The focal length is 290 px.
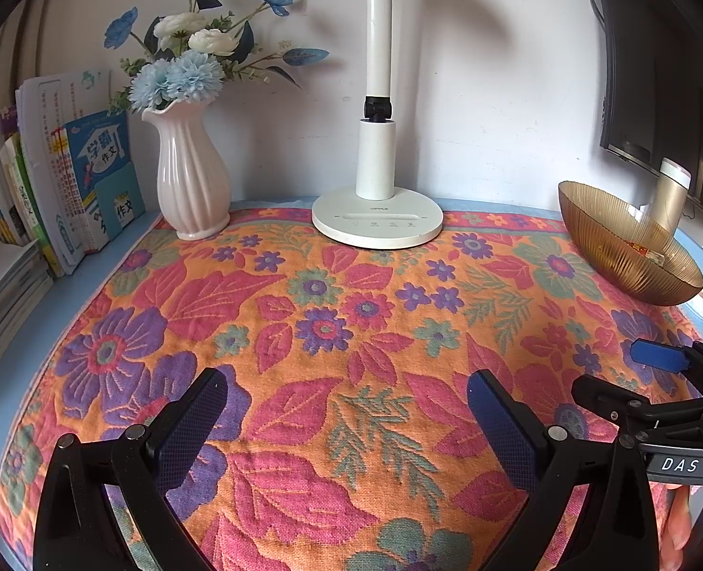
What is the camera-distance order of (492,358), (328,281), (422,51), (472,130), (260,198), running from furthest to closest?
(260,198) > (472,130) > (422,51) > (328,281) > (492,358)

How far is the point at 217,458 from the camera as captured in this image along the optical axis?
0.394ft

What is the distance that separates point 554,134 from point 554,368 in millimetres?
425

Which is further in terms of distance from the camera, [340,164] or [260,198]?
[260,198]

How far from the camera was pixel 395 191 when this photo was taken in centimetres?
37.7

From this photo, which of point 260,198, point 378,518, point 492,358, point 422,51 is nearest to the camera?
point 378,518

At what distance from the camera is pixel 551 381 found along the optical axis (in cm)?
15.7

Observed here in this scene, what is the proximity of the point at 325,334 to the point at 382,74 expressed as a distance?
0.286 m

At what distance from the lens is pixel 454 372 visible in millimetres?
170

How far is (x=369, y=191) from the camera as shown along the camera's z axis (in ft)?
1.138

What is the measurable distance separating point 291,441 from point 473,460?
0.318 feet

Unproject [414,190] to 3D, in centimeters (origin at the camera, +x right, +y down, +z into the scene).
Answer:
(10.0, -15.1, 43.4)

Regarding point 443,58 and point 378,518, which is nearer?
point 378,518

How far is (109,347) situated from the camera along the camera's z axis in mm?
167

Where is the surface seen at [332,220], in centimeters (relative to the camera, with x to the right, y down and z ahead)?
(-2.0, -7.0, 30.5)

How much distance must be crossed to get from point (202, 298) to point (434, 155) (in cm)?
37.4

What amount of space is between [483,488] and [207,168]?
364mm

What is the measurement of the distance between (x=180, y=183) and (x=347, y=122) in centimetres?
24.1

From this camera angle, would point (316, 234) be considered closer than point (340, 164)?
Yes

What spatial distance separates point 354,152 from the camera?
393 mm

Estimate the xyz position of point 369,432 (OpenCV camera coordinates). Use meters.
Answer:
(0.010, 0.078, 0.140)

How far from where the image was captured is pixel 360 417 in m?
0.147

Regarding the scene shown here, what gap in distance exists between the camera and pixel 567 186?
323mm
